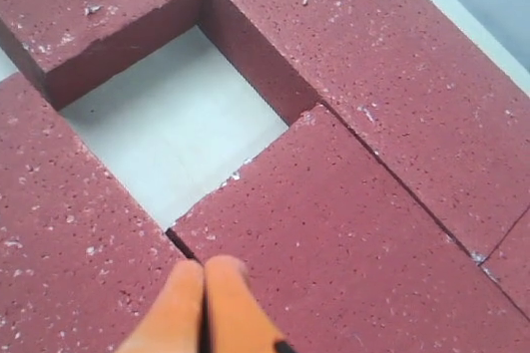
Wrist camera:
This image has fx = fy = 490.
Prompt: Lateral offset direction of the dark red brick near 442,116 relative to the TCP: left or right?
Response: right

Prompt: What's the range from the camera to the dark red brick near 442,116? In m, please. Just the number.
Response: 0.304

